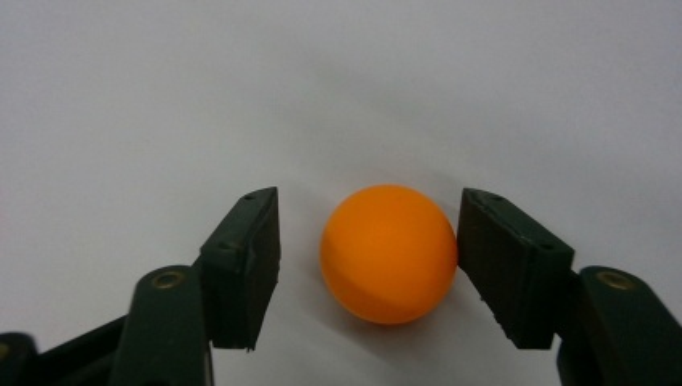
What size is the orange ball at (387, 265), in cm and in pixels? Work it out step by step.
Real size: about 3.8 cm
Edge pixels: (387, 185), (387, 325)
Apparent size = 325 - 185 = 140 px
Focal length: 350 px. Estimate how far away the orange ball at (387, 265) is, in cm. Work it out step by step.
Depth = focal length * real size / apparent size = 350 * 3.8 / 140 = 9.5 cm
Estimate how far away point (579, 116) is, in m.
0.14
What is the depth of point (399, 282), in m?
0.09
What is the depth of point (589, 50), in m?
0.14
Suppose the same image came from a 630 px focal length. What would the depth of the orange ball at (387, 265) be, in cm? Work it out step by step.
Depth = focal length * real size / apparent size = 630 * 3.8 / 140 = 17.1 cm
